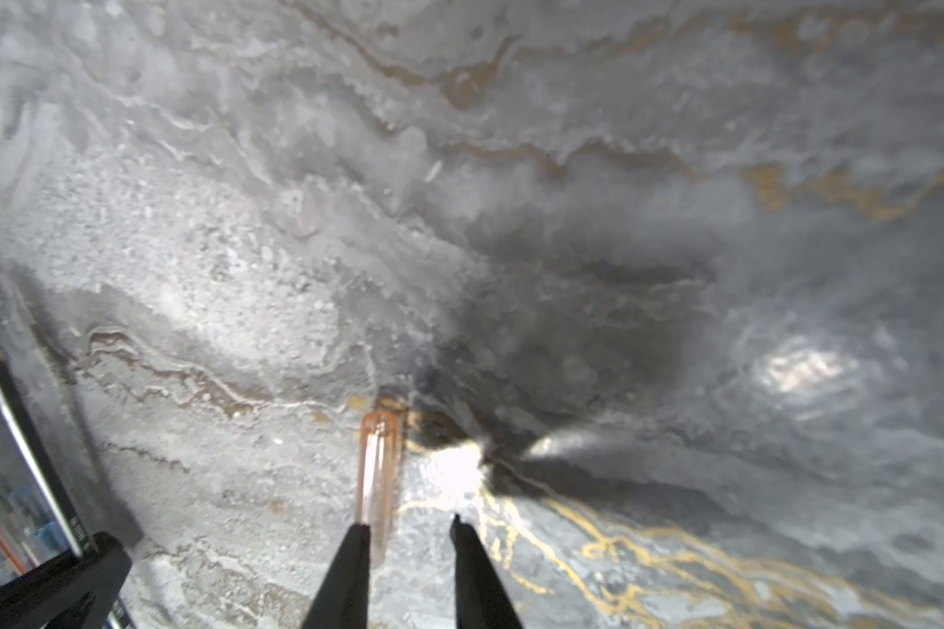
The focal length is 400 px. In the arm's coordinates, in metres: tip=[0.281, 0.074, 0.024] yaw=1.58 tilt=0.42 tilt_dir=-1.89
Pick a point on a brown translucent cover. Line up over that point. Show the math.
Brown translucent cover: at (382, 424)
Going straight down, the gripper lands at: (445, 499)
Gap right in the image ≈ -0.019 m
Gap up in the image ≈ 0.018 m
Image right, in the arm's axes = (cos(yaw), sin(yaw)) = (cos(1.58), sin(1.58)) = (-0.009, 1.000)
Image up, in the arm's axes = (-sin(yaw), cos(yaw)) = (-1.000, -0.009)
Move = gap right × image right + gap up × image up = -0.019 × (-0.009, 1.000) + 0.018 × (-1.000, -0.009) = (-0.018, -0.019) m
New position = tip + move = (0.281, 0.074) + (-0.018, -0.019) = (0.263, 0.055) m
Length of the move = √((-0.018)² + (-0.019)²) = 0.026 m
Lined up before the move (within 0.02 m)? 0.026 ≥ 0.02, so no
